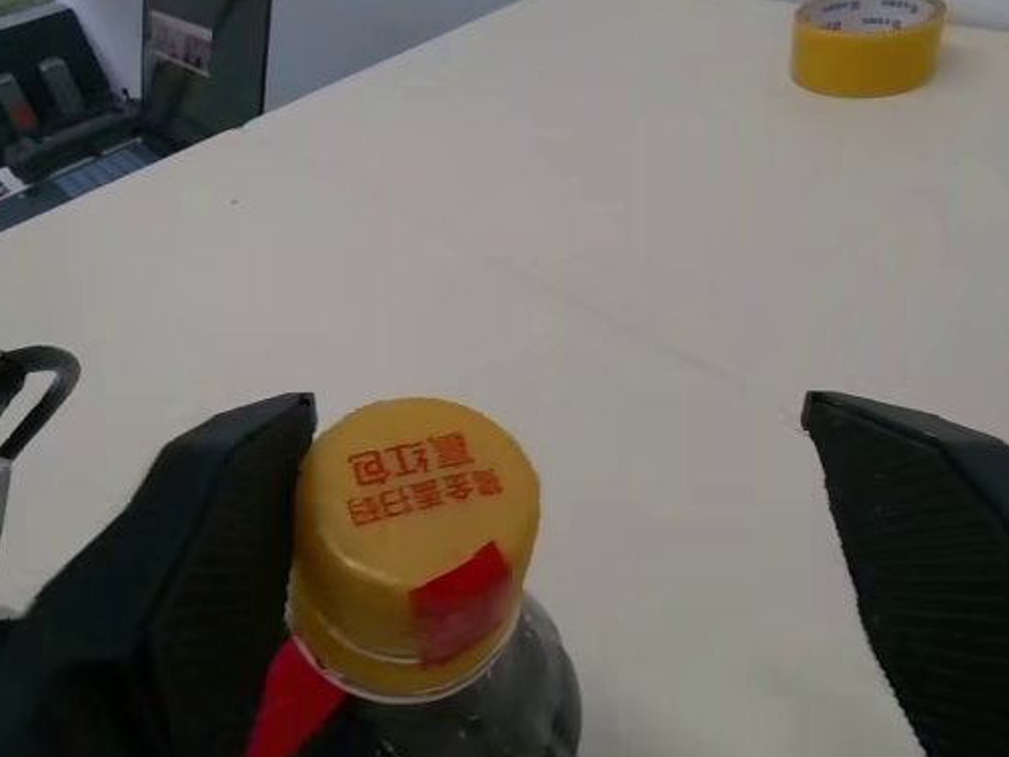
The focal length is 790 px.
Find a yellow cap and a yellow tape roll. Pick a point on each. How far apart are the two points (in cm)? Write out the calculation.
Yellow cap: at (417, 493), depth ≈ 9.2 cm
Yellow tape roll: at (865, 43), depth ≈ 45.4 cm
Gap in the image plane ≈ 30.1 cm
Depth gap = 45.4 − 9.2 = 36.2 cm
Distance = √(gap in the image plane² + depth gap²) = √(30.1² + 36.2²) = 47.1 cm
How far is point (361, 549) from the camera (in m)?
0.086
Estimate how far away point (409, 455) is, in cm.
9.5
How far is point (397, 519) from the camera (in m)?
0.089
